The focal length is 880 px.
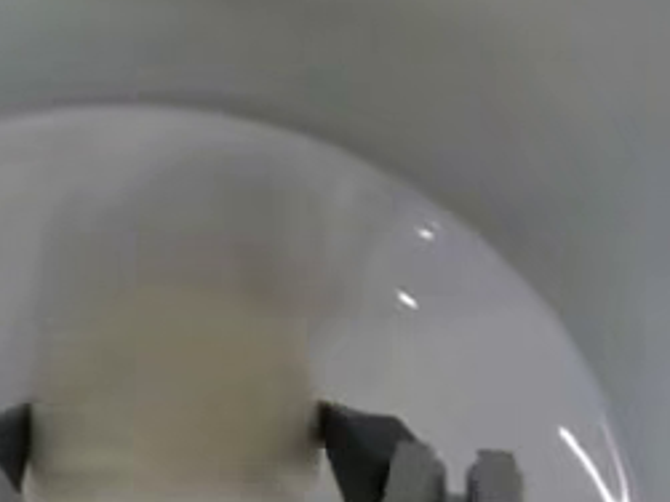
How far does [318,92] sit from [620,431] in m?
0.148

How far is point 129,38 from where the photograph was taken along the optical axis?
236 millimetres

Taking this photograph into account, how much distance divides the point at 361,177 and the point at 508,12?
89 mm

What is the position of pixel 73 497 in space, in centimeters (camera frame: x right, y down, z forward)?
(-7.3, 7.0, 24.0)

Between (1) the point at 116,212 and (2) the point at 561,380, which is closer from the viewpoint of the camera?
(1) the point at 116,212

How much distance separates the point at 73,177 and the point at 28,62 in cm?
4.1

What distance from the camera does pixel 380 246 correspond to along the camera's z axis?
245mm

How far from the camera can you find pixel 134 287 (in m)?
0.227

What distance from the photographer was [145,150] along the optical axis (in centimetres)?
21.2

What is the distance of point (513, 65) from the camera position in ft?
0.949

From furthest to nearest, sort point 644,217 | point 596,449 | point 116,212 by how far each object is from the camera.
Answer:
point 644,217 > point 596,449 > point 116,212

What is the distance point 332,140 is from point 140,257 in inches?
2.79

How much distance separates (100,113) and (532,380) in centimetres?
14.2

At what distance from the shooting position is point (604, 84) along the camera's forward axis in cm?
30.4

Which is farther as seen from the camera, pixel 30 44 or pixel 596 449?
pixel 596 449

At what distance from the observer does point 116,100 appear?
0.234 m

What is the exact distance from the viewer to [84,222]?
21.4 cm

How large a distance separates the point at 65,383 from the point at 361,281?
8.6 cm

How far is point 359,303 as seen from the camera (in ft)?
0.822

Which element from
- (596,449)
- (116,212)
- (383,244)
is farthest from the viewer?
(596,449)

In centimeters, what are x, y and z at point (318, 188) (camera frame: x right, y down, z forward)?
(-0.5, -1.6, 23.3)

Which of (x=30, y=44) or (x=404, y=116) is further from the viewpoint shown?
(x=404, y=116)

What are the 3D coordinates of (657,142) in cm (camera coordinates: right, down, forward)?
(10.2, -3.5, 31.3)
